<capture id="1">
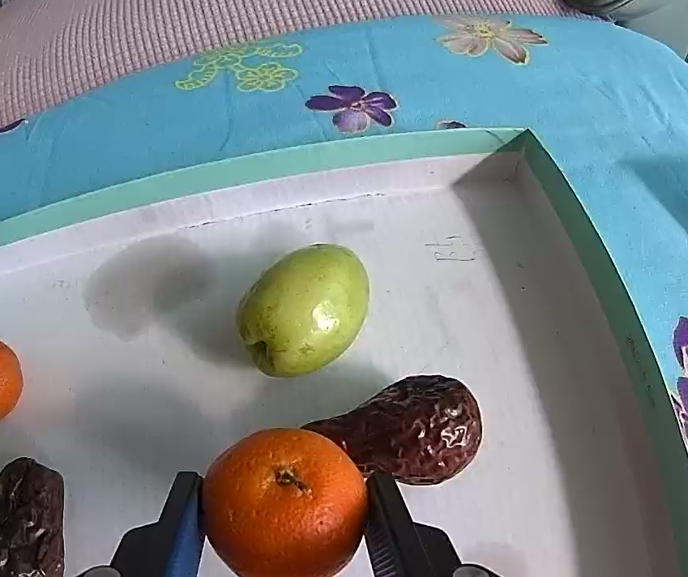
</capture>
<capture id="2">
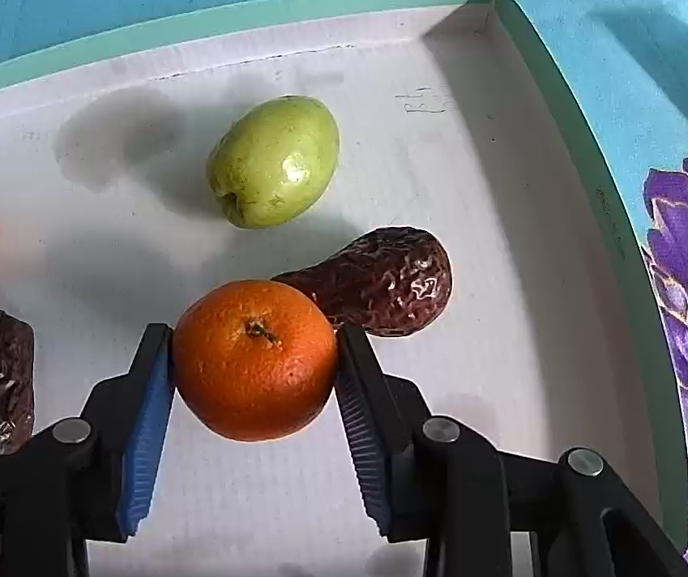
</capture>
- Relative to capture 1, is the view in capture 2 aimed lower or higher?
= lower
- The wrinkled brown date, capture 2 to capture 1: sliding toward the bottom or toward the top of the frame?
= toward the bottom
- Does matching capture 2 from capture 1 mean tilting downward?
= yes
